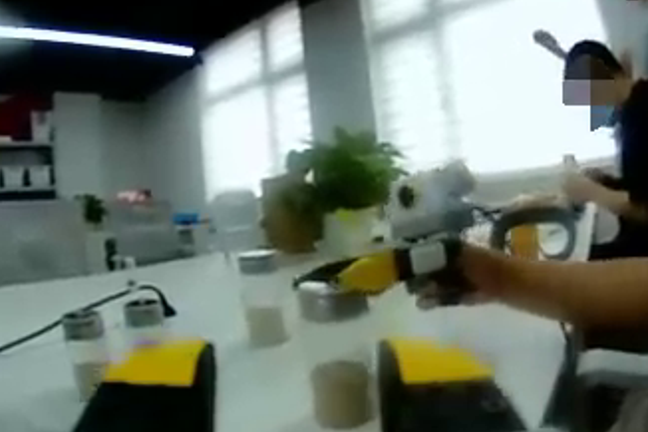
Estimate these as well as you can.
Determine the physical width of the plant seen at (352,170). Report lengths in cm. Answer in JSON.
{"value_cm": 28.2}
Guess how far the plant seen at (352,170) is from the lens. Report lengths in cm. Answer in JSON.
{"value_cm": 116.7}
